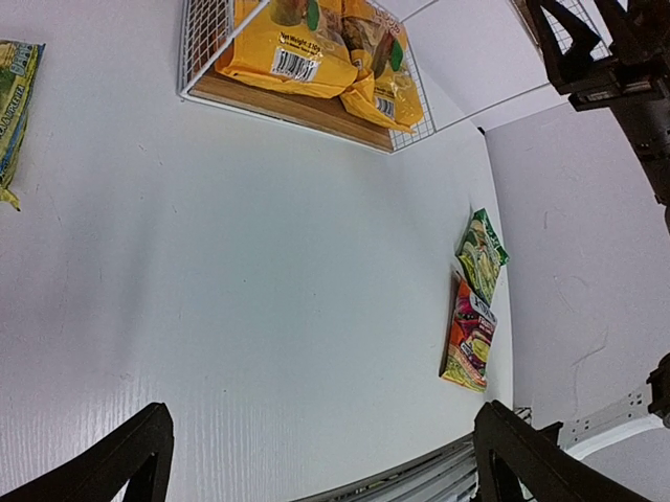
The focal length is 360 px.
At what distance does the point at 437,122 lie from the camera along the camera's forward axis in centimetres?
64.3

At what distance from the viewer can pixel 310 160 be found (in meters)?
0.365

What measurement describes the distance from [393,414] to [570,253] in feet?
2.004

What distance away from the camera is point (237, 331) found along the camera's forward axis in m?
0.264

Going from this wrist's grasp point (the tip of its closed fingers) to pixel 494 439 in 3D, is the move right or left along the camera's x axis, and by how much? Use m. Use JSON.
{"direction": "right", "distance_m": 0.047}

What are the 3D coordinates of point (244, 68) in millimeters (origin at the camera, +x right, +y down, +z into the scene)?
(-62, -136, 248)

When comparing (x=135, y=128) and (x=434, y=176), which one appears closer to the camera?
(x=135, y=128)

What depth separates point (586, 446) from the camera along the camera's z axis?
1.237 ft

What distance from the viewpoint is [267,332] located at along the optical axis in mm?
284

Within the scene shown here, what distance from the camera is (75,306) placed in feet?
0.604

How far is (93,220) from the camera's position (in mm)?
204

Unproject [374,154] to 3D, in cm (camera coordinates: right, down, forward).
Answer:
(6.5, -11.9, 45.5)

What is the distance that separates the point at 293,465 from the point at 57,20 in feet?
1.396

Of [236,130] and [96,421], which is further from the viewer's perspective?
[236,130]

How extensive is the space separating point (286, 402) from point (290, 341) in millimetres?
53

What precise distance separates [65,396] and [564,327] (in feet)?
2.837

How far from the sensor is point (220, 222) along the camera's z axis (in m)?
0.276

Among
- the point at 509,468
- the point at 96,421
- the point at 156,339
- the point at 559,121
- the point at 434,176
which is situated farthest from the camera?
the point at 559,121

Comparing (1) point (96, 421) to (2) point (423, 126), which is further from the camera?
(2) point (423, 126)

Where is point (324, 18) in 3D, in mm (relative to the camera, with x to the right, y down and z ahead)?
(-1, -230, 313)

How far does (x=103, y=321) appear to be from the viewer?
0.639ft

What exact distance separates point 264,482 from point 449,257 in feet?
1.400

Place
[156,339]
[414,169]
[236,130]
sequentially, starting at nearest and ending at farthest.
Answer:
[156,339]
[236,130]
[414,169]

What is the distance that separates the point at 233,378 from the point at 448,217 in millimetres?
454

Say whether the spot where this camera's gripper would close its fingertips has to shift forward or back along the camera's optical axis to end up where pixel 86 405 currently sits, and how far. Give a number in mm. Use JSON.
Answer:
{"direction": "forward", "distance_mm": 80}

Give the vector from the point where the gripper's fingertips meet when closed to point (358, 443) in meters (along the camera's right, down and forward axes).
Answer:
(0.035, 0.150, 0.231)

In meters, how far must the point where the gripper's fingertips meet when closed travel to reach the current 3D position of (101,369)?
0.171
